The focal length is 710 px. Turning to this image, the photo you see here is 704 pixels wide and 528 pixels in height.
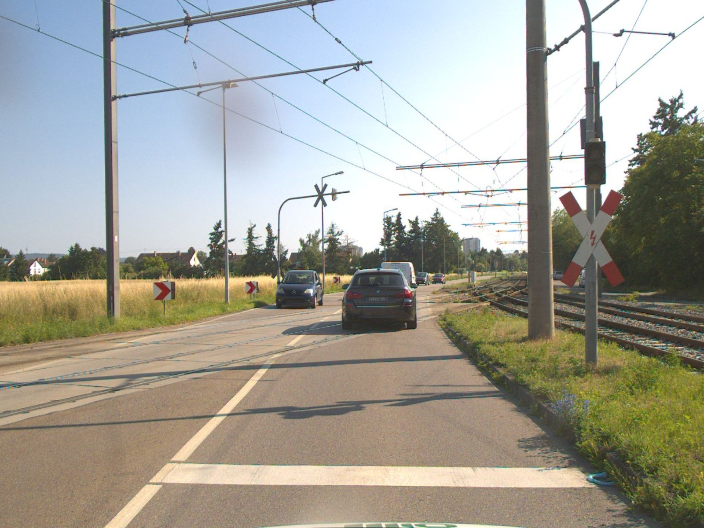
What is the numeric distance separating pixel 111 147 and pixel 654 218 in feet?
112

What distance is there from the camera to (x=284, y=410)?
7382 mm

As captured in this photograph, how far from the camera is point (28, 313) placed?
1736 cm

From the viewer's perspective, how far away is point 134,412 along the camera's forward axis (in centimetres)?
720

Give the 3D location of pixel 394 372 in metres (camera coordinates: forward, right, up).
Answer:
(10.12, 0.60, -1.47)

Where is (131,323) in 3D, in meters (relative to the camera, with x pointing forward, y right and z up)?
(18.62, -5.75, -1.47)

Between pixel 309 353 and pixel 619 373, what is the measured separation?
547cm

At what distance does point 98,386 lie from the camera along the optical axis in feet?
28.9

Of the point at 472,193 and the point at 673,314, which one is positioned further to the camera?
the point at 472,193

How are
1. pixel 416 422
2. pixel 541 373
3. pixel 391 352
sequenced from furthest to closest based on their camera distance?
pixel 391 352 → pixel 541 373 → pixel 416 422

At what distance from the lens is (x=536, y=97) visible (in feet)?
42.6

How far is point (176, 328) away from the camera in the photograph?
62.1 feet

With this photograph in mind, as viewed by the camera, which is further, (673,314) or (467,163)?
(467,163)

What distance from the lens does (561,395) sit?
289 inches

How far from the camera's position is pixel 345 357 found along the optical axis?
1159cm

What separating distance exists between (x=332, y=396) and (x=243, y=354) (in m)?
4.20

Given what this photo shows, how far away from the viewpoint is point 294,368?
34.1 feet

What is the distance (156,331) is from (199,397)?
10.5m

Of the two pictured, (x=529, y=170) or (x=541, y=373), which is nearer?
(x=541, y=373)

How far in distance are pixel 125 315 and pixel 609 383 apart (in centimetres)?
1490

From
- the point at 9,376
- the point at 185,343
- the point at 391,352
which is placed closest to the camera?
the point at 9,376

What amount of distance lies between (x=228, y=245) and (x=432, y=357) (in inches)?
725

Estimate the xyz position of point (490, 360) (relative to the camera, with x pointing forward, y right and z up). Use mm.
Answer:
(10686, 2096, -1388)
